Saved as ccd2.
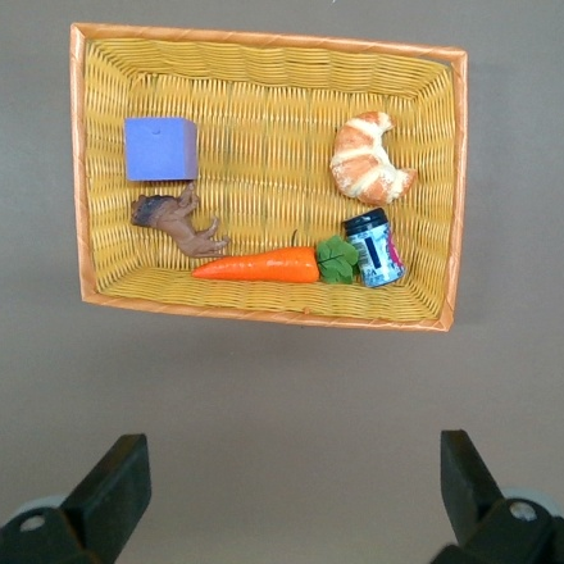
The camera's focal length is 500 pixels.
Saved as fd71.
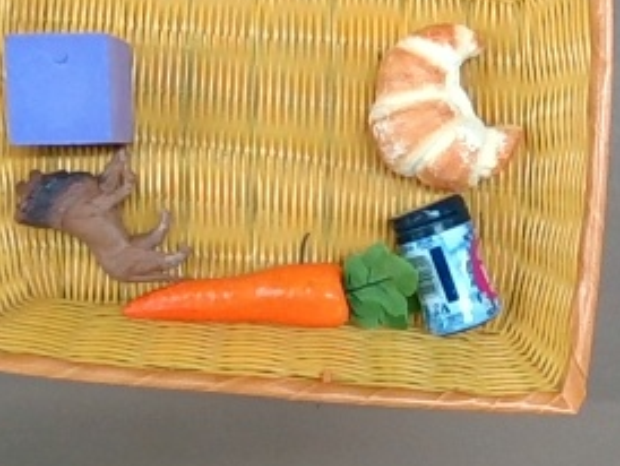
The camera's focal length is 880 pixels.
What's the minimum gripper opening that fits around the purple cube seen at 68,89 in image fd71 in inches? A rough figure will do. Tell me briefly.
About 3 inches.
